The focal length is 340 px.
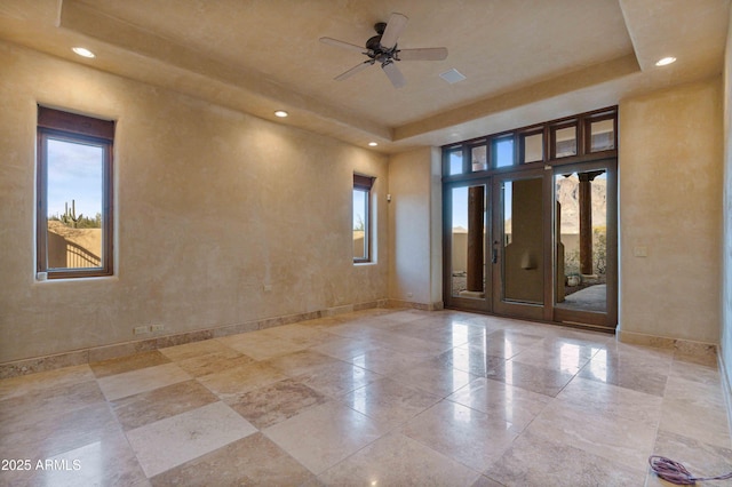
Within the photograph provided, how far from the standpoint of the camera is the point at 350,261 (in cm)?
631

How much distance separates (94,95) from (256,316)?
324 cm

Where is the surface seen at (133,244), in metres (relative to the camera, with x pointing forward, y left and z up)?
(3.88, 2.64, -0.01)

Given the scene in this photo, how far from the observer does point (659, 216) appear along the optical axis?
413 cm

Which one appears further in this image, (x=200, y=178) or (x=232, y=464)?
(x=200, y=178)

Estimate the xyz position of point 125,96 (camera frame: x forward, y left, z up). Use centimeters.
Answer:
(384, 270, 165)

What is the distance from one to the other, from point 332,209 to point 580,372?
4.21 meters

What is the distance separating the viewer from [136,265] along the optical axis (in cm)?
391

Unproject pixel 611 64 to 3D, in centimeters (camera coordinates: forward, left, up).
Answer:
(389, -279, 204)

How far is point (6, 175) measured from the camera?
319 centimetres

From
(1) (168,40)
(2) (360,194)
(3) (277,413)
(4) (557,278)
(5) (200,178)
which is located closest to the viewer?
(3) (277,413)

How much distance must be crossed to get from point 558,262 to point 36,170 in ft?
22.1

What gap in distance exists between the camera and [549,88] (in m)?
4.38

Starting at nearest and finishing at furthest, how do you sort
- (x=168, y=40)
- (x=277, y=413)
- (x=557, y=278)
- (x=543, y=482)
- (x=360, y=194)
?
(x=543, y=482) → (x=277, y=413) → (x=168, y=40) → (x=557, y=278) → (x=360, y=194)

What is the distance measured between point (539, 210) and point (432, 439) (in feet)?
15.7

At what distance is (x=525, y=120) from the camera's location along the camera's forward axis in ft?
17.0

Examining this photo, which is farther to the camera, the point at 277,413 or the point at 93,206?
the point at 93,206

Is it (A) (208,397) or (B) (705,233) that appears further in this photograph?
(B) (705,233)

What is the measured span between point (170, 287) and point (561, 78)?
5471 millimetres

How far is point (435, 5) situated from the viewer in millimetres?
3027

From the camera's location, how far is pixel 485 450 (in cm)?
206

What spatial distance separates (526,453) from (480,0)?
347 centimetres

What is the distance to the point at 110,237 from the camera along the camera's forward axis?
386cm
